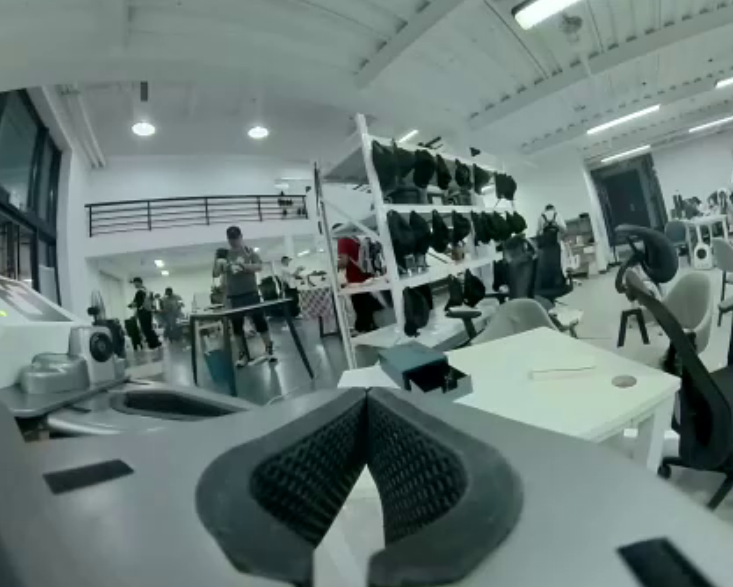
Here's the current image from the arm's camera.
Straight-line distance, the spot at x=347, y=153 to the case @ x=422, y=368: 136 centimetres.
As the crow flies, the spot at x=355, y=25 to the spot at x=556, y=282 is 352 centimetres.
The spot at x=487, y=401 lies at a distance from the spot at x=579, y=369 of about 26 centimetres.
